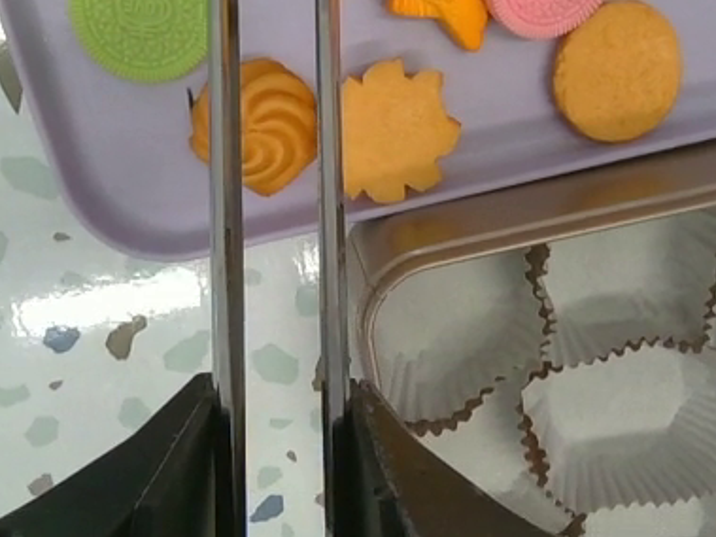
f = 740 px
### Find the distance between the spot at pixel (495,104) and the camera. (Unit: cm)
24 cm

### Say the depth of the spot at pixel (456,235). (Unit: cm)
21 cm

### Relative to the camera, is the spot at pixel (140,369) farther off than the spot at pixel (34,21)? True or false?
True

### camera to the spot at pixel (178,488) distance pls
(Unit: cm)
9 cm

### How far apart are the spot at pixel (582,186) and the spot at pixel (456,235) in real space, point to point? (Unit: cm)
5 cm

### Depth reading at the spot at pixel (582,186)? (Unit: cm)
23 cm

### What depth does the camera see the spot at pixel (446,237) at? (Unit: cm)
21 cm

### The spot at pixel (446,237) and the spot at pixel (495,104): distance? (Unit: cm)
6 cm

